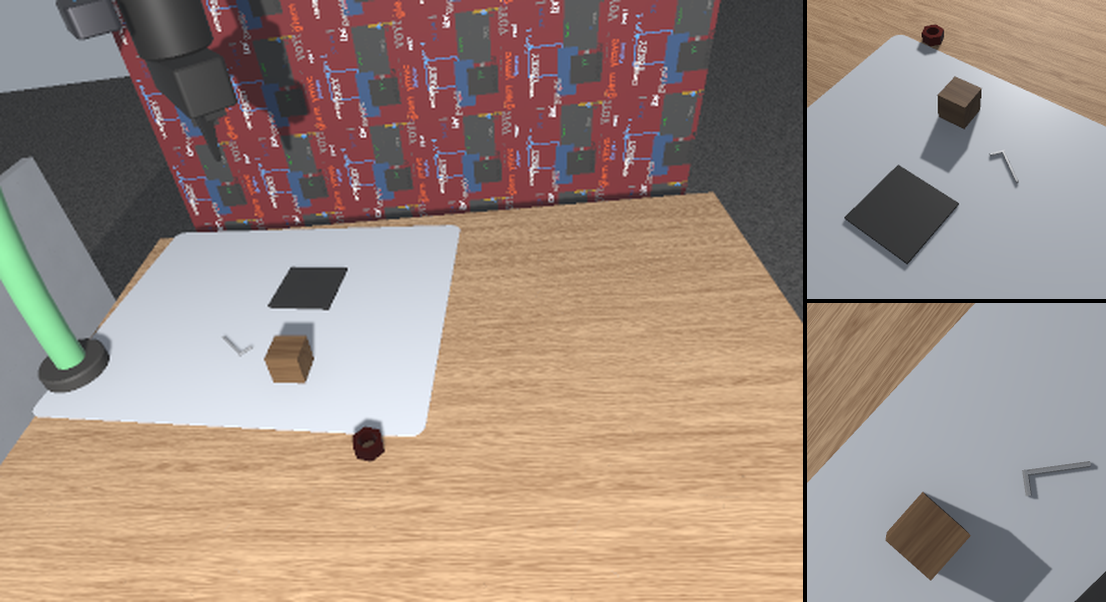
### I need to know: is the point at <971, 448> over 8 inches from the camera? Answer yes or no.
yes

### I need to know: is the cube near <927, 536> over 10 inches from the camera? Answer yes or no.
yes

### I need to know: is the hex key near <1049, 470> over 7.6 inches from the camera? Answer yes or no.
yes

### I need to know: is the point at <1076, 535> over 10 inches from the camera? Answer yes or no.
yes

